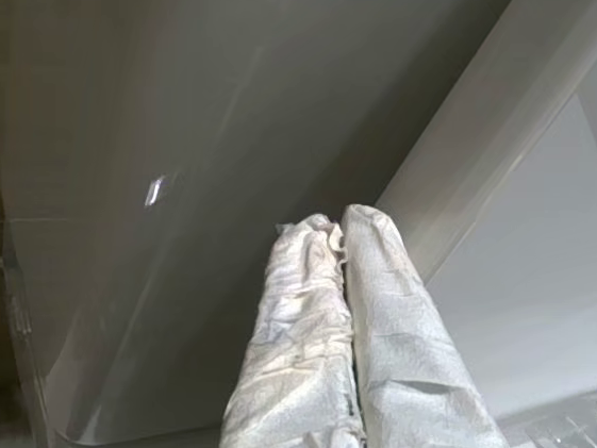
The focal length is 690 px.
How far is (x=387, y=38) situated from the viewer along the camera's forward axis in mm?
170

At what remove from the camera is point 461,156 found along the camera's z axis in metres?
0.168

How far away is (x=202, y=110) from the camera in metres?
0.167

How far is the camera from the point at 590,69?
15.5 centimetres

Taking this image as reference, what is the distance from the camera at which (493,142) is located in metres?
0.163

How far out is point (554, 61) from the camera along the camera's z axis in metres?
0.152

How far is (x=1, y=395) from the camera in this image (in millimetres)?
698

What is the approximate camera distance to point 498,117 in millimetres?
160
